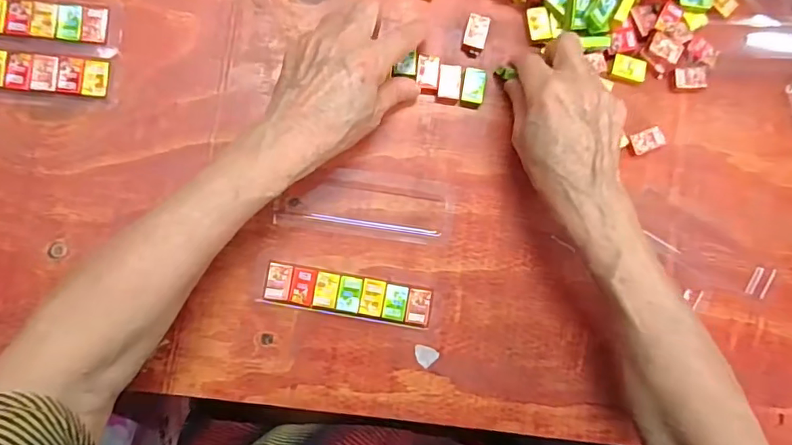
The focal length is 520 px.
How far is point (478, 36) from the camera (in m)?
0.392
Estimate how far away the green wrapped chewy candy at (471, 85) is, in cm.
39.3
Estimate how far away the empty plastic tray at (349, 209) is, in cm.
38.3
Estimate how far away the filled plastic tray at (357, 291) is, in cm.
37.6
